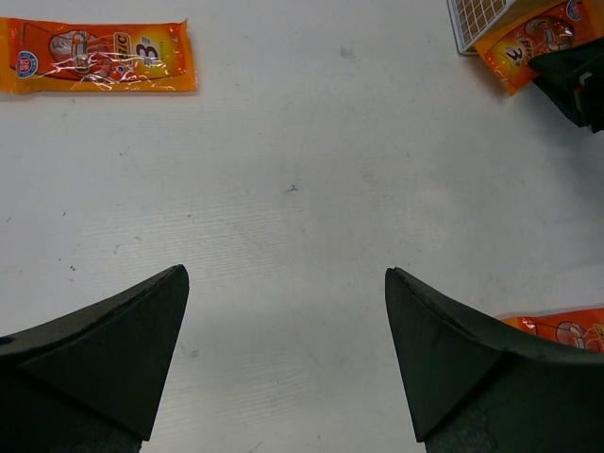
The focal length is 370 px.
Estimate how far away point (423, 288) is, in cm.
11.6
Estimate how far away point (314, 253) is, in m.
0.379
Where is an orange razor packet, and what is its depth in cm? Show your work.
Pixel: (44, 56)
Edge pixels: (98, 25), (98, 90)
Size in pixels = 90 - 25 = 65 px
True size: about 6.2 cm
Distance = focal length * true size / size in pixels = 370 * 6.2 / 65 = 35.3 cm
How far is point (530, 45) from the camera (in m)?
0.431
